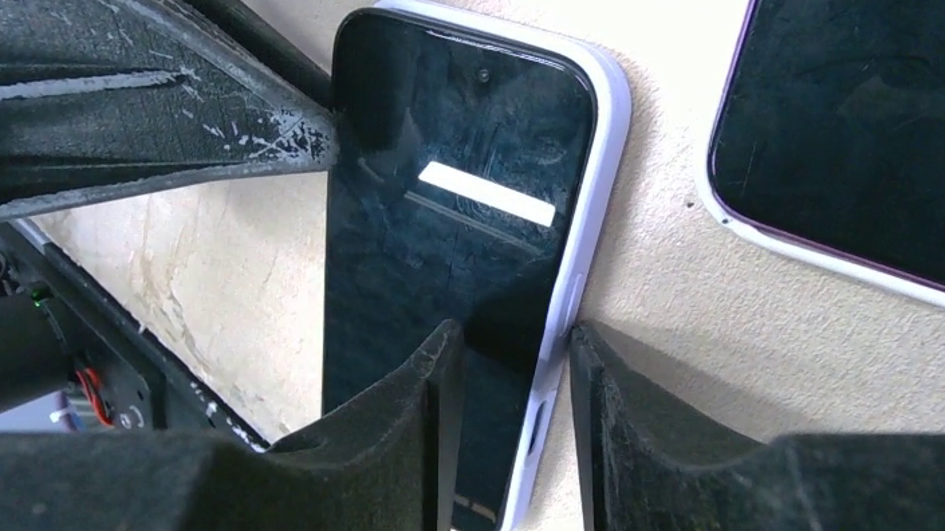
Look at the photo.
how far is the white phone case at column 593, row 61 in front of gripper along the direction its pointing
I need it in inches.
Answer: Approx. 1.0 inches
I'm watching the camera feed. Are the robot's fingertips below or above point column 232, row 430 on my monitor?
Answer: Above
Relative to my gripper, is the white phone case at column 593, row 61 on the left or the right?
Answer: Right
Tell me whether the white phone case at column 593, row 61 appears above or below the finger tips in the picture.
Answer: Above
